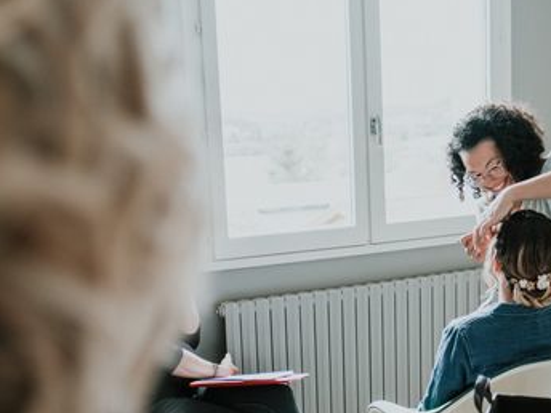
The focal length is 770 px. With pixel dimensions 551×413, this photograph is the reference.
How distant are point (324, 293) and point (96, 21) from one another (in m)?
2.83

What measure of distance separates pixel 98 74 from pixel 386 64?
3109 millimetres

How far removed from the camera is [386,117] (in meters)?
3.38

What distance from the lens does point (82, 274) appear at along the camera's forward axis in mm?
347

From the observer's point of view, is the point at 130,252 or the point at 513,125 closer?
the point at 130,252

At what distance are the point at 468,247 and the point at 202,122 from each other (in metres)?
1.17

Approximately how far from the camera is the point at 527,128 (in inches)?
95.4

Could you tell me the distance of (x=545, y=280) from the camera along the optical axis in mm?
1986

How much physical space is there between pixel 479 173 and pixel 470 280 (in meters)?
1.08

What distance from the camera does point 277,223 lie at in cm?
320

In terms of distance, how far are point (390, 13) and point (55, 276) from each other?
3.20 meters

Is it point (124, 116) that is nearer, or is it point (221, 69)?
point (124, 116)

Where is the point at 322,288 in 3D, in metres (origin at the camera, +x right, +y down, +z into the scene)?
(0.20, 0.35, 3.22)

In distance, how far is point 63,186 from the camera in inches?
12.8

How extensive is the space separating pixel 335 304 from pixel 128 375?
9.08ft

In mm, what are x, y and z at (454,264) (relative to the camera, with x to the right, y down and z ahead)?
(827, 271, 3518)

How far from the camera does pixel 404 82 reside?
134 inches

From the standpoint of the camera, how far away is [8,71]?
0.32m

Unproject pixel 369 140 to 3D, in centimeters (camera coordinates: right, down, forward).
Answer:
(40, -28, 332)

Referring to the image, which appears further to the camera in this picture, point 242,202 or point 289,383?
point 242,202

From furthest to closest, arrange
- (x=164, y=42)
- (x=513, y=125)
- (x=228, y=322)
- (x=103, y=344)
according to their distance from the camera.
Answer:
(x=228, y=322) → (x=513, y=125) → (x=164, y=42) → (x=103, y=344)

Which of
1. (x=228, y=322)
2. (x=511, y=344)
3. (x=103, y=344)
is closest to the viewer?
(x=103, y=344)

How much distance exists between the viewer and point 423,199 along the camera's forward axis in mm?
3486
